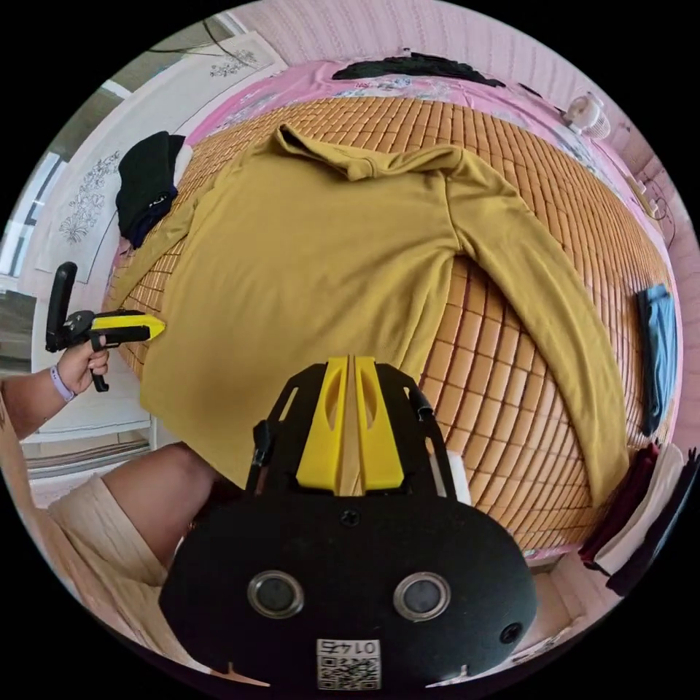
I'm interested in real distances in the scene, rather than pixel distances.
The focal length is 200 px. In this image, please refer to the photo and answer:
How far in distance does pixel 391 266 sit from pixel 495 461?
0.255 meters

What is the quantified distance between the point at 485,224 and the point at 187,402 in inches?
20.60

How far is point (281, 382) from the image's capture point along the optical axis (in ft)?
0.786

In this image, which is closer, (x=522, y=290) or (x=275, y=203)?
(x=522, y=290)

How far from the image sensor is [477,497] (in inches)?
7.27

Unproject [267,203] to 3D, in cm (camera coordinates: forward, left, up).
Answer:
(26.3, 13.4, 24.7)

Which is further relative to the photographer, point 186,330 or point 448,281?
point 186,330

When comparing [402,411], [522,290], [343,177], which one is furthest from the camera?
[343,177]

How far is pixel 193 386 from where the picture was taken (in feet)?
0.898

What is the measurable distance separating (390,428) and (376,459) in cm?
1.4

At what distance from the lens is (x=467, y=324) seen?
0.203 meters

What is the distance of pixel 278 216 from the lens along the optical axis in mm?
256

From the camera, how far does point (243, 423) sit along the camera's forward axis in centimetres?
25.0

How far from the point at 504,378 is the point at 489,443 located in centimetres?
7.6

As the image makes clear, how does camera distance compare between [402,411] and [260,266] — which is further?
[260,266]

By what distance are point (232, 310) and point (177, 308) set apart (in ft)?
0.493

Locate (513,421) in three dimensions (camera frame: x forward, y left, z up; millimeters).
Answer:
(183, -188, -74)

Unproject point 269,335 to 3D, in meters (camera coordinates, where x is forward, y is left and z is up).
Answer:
(0.247, 0.101, 0.026)

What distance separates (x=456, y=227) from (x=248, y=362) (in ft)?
1.054

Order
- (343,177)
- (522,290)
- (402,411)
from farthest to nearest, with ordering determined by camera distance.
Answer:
(343,177), (522,290), (402,411)

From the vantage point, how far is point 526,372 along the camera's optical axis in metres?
0.183

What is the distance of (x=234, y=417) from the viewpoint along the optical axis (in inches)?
9.98

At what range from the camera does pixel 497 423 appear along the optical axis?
0.188 m
